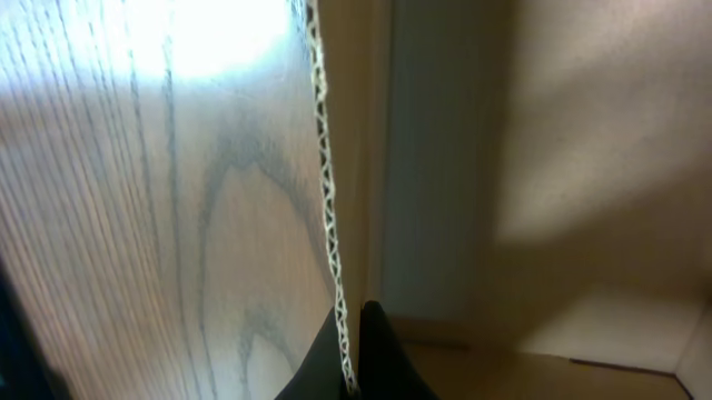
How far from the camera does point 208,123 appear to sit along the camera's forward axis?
14.9 centimetres

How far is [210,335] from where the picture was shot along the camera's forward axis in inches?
7.98

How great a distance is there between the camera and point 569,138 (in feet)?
0.414

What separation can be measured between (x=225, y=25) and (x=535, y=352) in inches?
7.59

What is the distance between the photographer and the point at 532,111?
0.124 metres

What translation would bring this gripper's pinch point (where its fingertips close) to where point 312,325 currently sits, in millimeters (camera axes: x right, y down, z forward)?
(-21, 30, 91)

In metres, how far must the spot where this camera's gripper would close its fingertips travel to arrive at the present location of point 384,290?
0.074

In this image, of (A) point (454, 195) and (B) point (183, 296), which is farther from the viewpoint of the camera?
(B) point (183, 296)

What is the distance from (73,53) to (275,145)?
0.301 feet

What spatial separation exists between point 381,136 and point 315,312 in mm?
97

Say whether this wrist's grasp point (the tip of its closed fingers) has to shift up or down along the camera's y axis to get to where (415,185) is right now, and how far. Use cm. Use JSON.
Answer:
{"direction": "up", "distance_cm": 4.0}

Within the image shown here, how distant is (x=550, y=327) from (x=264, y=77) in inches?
6.37

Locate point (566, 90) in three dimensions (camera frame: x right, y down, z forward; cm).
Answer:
(7.2, -3.6, 12.0)

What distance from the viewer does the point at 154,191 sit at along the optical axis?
0.168 m

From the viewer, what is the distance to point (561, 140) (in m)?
0.127

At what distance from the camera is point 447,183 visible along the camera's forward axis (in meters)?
0.141

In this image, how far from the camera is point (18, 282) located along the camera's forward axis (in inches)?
8.42

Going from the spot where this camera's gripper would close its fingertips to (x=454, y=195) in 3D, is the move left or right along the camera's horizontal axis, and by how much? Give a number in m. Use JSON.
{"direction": "right", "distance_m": 0.040}

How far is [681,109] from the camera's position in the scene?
116 mm

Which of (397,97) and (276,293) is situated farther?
(276,293)

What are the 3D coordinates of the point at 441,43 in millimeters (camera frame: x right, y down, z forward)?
(30, -52, 121)

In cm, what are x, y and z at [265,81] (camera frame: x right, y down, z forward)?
(-3.3, -4.5, 13.8)

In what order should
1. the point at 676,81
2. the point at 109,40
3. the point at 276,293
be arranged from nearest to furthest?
the point at 676,81 → the point at 109,40 → the point at 276,293

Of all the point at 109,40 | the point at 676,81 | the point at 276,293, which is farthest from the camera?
the point at 276,293

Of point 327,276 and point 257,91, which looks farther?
point 327,276

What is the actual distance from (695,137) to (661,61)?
29 millimetres

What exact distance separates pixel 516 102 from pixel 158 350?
0.233 metres
